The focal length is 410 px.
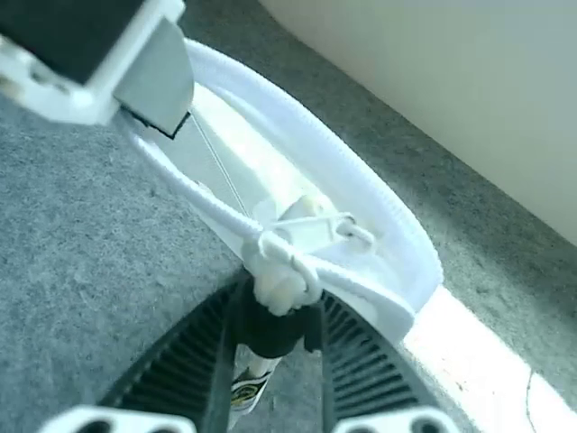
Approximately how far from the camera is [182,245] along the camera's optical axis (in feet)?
1.046

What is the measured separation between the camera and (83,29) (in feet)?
0.278

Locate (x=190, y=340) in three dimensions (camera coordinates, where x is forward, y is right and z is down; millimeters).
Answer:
(98, -26, 30)

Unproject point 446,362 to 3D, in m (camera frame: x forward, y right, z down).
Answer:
(0.299, 0.108, 0.106)

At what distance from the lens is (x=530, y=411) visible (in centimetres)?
28.7

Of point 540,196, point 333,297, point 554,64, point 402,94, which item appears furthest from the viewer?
point 402,94

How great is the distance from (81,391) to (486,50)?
447 mm

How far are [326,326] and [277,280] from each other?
2.1 cm

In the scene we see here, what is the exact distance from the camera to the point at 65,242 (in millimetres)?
302

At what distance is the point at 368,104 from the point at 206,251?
0.299 meters

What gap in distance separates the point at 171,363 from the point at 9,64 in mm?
69

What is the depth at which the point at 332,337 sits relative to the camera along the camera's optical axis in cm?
10.2

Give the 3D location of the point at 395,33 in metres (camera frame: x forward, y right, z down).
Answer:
(0.479, 0.112, -0.215)

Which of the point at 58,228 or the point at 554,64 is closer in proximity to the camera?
the point at 58,228

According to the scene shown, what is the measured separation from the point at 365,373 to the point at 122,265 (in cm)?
25.4

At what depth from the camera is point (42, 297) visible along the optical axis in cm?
27.2

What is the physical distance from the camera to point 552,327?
339 mm

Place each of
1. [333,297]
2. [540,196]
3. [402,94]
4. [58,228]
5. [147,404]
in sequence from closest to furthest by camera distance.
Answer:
[147,404] < [333,297] < [58,228] < [540,196] < [402,94]

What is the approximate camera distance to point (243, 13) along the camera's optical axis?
609 millimetres

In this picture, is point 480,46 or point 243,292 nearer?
point 243,292

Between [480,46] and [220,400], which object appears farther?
[480,46]

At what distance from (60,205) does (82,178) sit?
0.032m

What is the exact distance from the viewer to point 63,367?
0.809 feet
